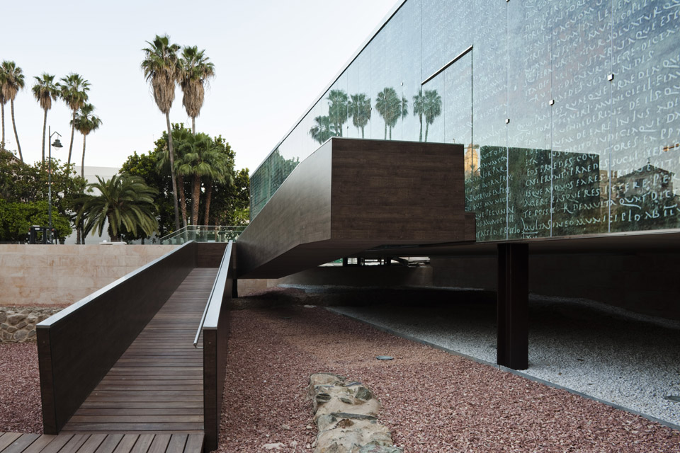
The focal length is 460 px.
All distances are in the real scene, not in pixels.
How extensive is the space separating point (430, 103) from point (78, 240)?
31.9 meters

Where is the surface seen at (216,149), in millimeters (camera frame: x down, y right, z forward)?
(-5441, -8750, 32844)

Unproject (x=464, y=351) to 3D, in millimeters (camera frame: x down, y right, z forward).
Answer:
(2288, 2275, 8492)

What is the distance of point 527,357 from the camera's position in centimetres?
712

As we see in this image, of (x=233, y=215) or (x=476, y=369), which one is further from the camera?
(x=233, y=215)

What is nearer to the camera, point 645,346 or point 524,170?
point 524,170

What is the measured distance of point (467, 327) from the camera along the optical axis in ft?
37.2

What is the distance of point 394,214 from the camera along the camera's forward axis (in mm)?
7211

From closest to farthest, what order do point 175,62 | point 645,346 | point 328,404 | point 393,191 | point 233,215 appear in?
point 328,404 < point 393,191 < point 645,346 < point 175,62 < point 233,215

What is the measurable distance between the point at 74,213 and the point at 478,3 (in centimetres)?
3629

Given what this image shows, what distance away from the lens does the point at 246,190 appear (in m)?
38.2

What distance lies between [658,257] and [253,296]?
1379cm

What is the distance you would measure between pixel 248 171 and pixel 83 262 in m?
21.2

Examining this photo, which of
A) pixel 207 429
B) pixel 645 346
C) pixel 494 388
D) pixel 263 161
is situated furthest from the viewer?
pixel 263 161

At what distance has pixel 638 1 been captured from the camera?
462cm

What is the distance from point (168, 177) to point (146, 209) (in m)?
6.29

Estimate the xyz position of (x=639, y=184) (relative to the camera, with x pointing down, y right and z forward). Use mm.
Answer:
(-417, 2961, 4590)

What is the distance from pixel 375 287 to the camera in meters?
20.1

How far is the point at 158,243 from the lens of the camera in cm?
2047

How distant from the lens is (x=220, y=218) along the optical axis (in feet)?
126

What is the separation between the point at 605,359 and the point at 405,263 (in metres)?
16.8

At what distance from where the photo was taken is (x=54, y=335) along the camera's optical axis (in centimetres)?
389
